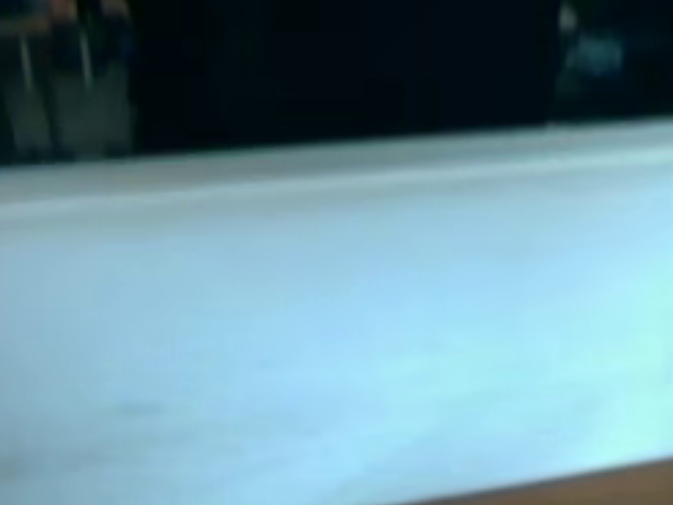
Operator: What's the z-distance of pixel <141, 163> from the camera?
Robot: about 30.1in
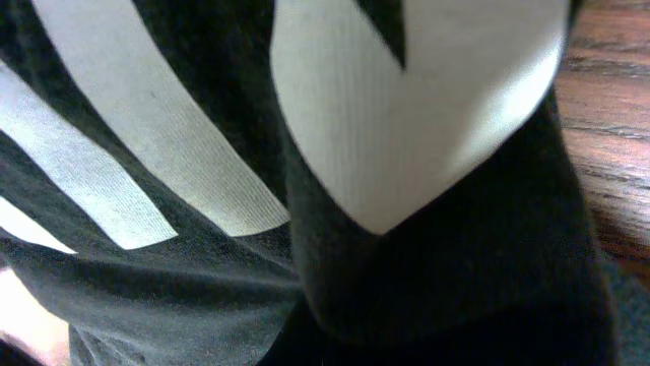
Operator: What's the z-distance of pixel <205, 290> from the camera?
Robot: about 5.3in
